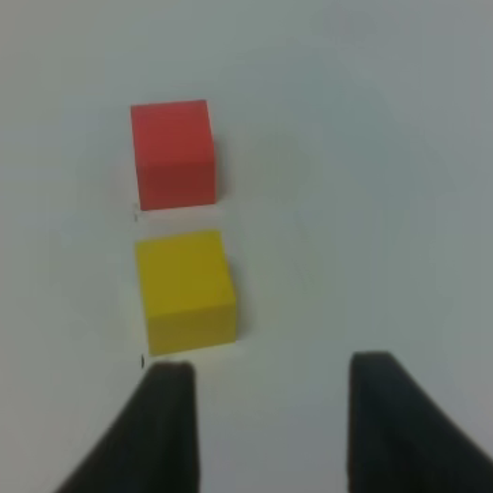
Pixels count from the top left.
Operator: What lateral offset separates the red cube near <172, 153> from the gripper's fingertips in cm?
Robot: Best guess: 2.7 centimetres to the left.
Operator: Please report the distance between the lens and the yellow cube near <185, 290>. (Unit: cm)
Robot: Looks like 36.9 centimetres.
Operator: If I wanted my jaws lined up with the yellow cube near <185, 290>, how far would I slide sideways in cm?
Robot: Best guess: 1.9 centimetres to the left.
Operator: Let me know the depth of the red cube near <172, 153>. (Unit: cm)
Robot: It's roughly 41.5 centimetres from the lens.
